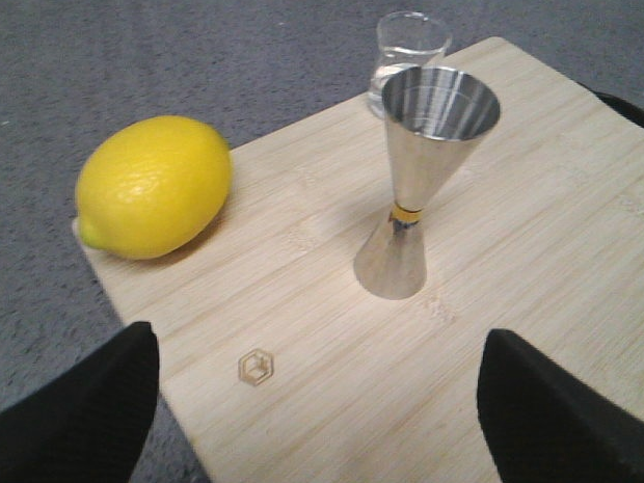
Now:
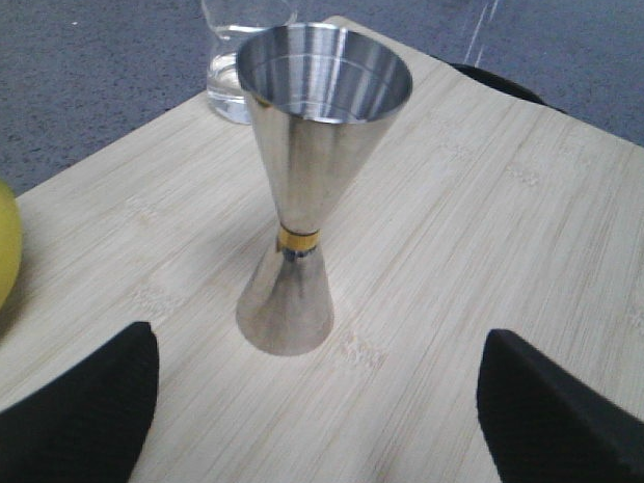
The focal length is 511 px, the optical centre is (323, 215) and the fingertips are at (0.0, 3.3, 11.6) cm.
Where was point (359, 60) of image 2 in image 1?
[469, 95]
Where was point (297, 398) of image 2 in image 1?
[384, 327]
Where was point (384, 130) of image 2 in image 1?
[473, 148]
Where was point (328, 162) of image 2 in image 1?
[430, 165]
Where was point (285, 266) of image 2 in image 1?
[393, 233]
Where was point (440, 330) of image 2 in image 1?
[509, 311]
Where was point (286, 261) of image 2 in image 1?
[394, 229]
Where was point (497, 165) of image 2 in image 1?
[609, 191]
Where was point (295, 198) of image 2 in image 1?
[406, 185]
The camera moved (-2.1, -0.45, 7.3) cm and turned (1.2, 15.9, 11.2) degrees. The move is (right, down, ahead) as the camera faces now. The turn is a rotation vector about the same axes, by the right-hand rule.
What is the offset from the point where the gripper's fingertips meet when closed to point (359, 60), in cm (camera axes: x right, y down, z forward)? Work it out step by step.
Same point in image 1: (469, 95)
Lens distortion: small
Corrected for the turn = (469, 95) rotated by (-1.2, -15.9, -11.2) degrees = (300, 98)
Shift in x = 300 - 359 = -59 px
Pixels from centre = 300 - 323 = -23 px
Depth = (focal length * move right - pixels from centre * move ahead) / shift = (511 * (-2.1) - (-23) * 7.3) / (-59) = (-1073.1 - (-167.9)) / (-59) = -905.2 / (-59) = 15.3 cm
Right of the camera = (x - centre x) * depth / focal length = (359 - 323) * 15.3 / 511 = 1.1 cm
Down from the camera = (y - centre y) * depth / focal length = (60 - 215) * 15.3 / 511 = -4.6 cm
Offset = (right, down, depth) - fingertips = (1.1, -4.6, 15.3) - (0.0, 3.3, 11.6) = (1.1, -7.9, 3.7) cm
If I closed now, would that point be between the fingertips? no
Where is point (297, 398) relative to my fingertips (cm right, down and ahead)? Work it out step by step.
Same point in image 1: (384, 327)
Lens distortion: small
Corrected for the turn = (384, 327) rotated by (-1.2, -15.9, -11.2) degrees = (264, 338)
Shift in y = 338 - 398 = -60 px
Pixels from centre = 338 - 215 = 123 px
Depth = (focal length * move down - pixels from centre * move ahead) / shift = (511 * (-0.45) - 123 * 7.3) / (-60) = (-229.95 - 897.9) / (-60) = -1127.85 / (-60) = 18.8 cm
Right of the camera = (x - centre x) * depth / focal length = (297 - 323) * 18.8 / 511 = -1.0 cm
Down from the camera = (y - centre y) * depth / focal length = (398 - 215) * 18.8 / 511 = 6.7 cm
Offset = (right, down, depth) - fingertips = (-1.0, 6.7, 18.8) - (0.0, 3.3, 11.6) = (-1.0, 3.4, 7.2) cm
If I closed now, would that point be between the fingertips? no
